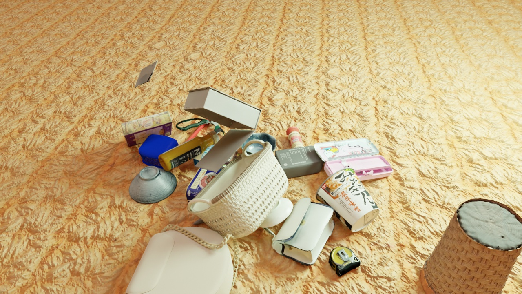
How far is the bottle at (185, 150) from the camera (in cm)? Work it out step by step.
Endpoints: (160, 165), (218, 134)
True span ~ 19.3 cm
Span in pixels = sqrt((218 - 160)**2 + (165 - 134)**2) = 66 px
Focal length ~ 370 px
Depth = focal length * true span / span in pixels = 370 * 19.3 / 66 = 108.2 cm
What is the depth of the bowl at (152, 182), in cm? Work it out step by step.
Endpoints: (129, 185), (176, 185)
True span ~ 13.3 cm
Span in pixels = 176 - 129 = 47 px
Depth = focal length * true span / span in pixels = 370 * 13.3 / 47 = 104.7 cm
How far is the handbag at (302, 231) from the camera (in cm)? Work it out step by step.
Endpoints: (322, 203), (290, 259)
True span ~ 15.5 cm
Span in pixels = sqrt((322 - 290)**2 + (259 - 203)**2) = 64 px
Depth = focal length * true span / span in pixels = 370 * 15.5 / 64 = 89.6 cm
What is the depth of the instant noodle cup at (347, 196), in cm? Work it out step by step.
Endpoints: (328, 177), (373, 220)
True span ~ 15.6 cm
Span in pixels = sqrt((373 - 328)**2 + (220 - 177)**2) = 62 px
Depth = focal length * true span / span in pixels = 370 * 15.6 / 62 = 93.1 cm
